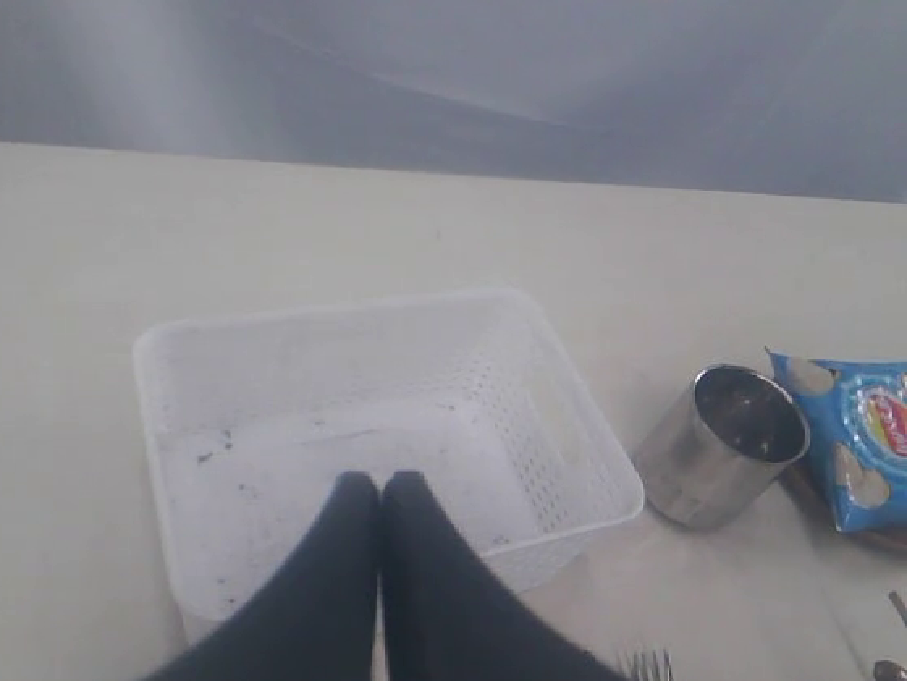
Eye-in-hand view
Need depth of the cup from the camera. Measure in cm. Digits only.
42.9
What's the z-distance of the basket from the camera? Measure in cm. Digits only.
42.4
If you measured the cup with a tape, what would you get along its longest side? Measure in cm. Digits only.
10.1
